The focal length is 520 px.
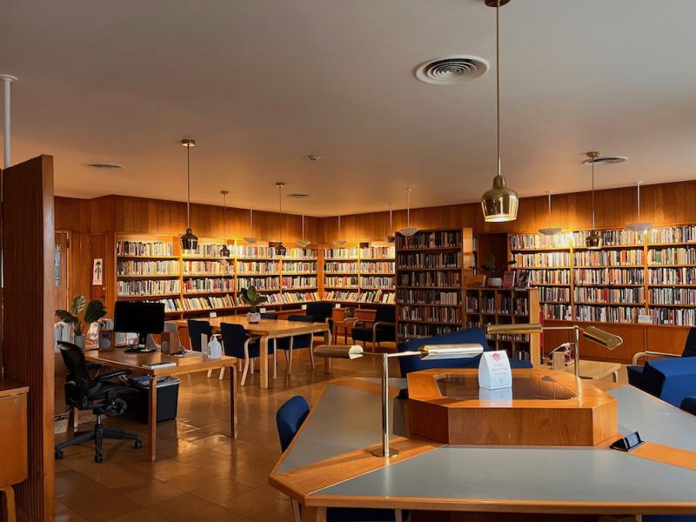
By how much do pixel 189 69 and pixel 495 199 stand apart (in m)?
2.19

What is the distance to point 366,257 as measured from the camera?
39.6 feet

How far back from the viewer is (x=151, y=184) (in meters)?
7.83

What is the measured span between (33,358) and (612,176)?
745cm

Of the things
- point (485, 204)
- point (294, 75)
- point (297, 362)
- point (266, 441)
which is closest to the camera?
point (485, 204)

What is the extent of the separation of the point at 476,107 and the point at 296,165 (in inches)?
114

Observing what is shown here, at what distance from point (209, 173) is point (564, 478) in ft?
20.3

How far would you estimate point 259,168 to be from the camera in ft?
22.1

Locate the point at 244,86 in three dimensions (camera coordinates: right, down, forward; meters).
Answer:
(-0.76, -1.27, 3.77)

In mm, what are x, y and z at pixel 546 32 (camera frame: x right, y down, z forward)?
(1140, -1309, 2967)

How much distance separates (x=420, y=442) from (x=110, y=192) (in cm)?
797

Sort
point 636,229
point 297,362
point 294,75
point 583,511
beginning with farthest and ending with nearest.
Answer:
point 297,362, point 636,229, point 294,75, point 583,511

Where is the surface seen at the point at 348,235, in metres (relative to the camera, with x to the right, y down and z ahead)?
(0.01, -0.61, 12.27)

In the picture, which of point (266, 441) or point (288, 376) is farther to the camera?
point (288, 376)

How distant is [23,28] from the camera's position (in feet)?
9.38

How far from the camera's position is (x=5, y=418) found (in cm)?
295

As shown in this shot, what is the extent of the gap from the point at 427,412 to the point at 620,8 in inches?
90.0

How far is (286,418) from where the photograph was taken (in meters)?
2.39

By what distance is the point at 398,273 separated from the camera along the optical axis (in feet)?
31.1

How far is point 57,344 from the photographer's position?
4.77 meters

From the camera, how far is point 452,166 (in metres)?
6.70

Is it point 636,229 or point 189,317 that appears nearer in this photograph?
point 636,229

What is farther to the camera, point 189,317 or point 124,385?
point 189,317
